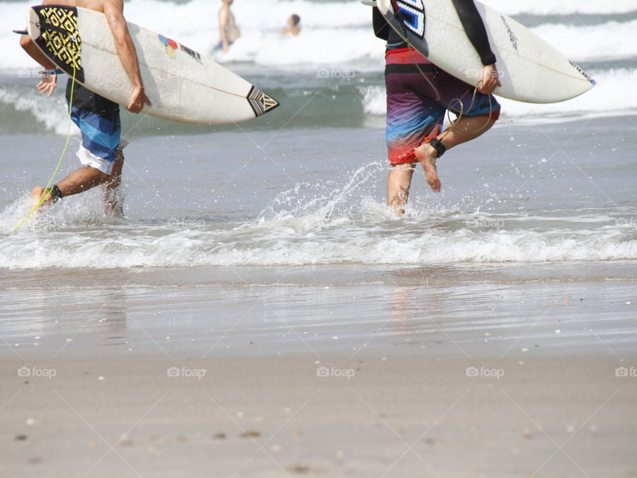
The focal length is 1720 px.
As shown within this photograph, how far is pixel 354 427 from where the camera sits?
13.7ft

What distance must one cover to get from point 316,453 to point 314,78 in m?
30.9

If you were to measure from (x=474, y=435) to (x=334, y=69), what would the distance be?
111 feet

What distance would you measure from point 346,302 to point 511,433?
3462 mm

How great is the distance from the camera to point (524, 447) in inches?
152

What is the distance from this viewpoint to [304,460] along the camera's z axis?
3803 millimetres

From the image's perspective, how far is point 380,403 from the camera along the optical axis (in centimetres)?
454

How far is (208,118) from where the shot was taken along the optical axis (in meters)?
12.6

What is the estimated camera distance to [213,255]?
10095mm

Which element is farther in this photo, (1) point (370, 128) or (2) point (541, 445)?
(1) point (370, 128)

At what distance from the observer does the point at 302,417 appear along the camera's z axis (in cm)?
434

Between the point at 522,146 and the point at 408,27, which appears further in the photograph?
the point at 522,146

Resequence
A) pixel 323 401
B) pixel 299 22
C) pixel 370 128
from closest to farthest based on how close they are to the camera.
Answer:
pixel 323 401 → pixel 370 128 → pixel 299 22

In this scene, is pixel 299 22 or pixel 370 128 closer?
pixel 370 128

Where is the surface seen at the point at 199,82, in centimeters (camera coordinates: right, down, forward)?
(-86, -113, 1242)

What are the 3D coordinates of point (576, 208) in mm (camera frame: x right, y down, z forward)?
(1799, -216, 11974)

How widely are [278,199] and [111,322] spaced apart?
23.2 feet

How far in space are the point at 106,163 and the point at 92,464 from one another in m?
7.67

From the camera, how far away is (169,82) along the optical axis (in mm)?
12072

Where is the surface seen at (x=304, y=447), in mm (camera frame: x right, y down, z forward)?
(-33, 478, 3953)

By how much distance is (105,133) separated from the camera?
37.2 feet

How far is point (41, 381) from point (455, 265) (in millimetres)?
4195

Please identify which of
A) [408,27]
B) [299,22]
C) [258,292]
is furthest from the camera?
[299,22]
